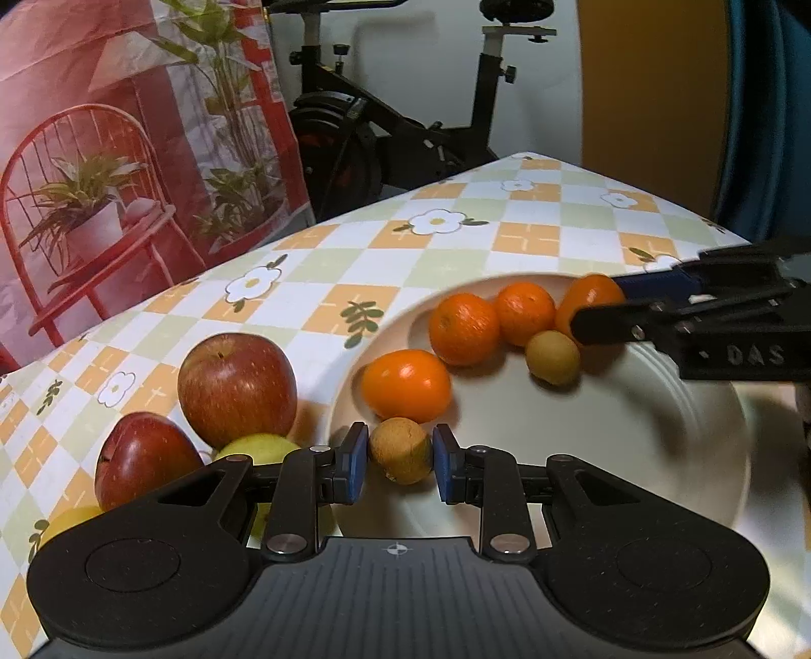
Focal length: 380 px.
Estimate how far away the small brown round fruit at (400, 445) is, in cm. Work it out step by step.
True span ≈ 2.8 cm
Endpoints: (398, 417), (403, 485)
Apparent span = sqrt((403 - 398)^2 + (485 - 417)^2) = 68 px
Depth = focal length * true span / apparent span = 380 * 2.8 / 68 = 15.6 cm
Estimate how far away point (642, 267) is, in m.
0.251
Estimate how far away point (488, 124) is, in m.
0.937
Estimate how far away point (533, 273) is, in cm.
21.7
